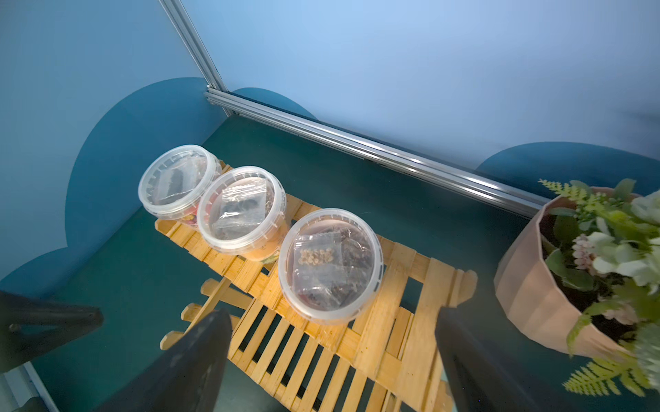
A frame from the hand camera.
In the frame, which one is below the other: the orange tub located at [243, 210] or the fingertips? The fingertips
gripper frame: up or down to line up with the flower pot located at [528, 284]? Down
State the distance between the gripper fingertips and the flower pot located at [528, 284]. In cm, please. 35.7 cm
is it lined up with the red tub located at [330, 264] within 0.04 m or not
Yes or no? Yes
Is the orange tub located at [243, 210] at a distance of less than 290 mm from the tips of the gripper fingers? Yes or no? Yes
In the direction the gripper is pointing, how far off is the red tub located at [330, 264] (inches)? 2.0 in
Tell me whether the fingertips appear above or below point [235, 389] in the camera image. Above
